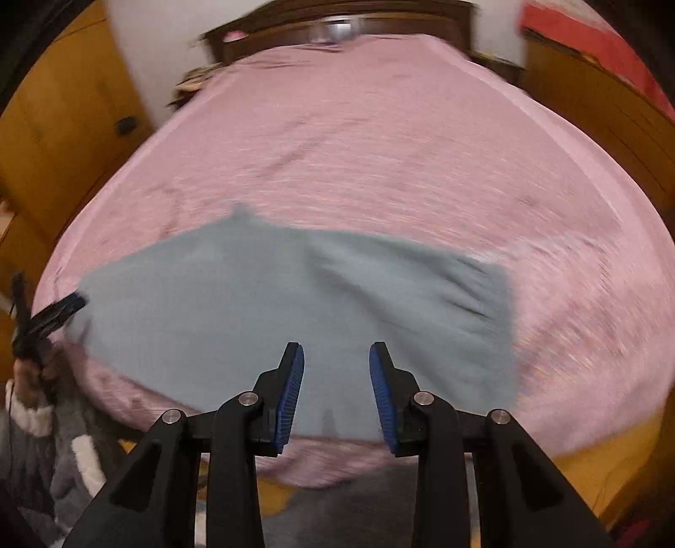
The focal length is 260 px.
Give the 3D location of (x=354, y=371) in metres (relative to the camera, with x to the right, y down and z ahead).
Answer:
(0.013, 0.073, 0.208)

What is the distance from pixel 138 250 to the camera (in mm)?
358

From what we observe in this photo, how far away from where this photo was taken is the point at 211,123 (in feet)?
2.099

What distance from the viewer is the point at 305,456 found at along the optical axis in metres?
0.180

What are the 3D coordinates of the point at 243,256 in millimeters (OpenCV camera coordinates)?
(-112, -31, 292)

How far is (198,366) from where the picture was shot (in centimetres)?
23.3

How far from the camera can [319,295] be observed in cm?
24.7

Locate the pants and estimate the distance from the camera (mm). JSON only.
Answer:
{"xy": [274, 304], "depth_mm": 253}

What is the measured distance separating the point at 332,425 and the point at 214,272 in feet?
0.711

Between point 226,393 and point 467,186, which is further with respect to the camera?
point 467,186

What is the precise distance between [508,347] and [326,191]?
284 millimetres

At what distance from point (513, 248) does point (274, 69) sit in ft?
4.741

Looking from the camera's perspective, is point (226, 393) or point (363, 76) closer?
point (226, 393)

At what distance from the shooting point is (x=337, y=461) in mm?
175

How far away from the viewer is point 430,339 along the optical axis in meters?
0.206

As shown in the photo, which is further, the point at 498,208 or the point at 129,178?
the point at 129,178

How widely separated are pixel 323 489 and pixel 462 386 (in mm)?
142

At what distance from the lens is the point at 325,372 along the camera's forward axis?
21.3cm
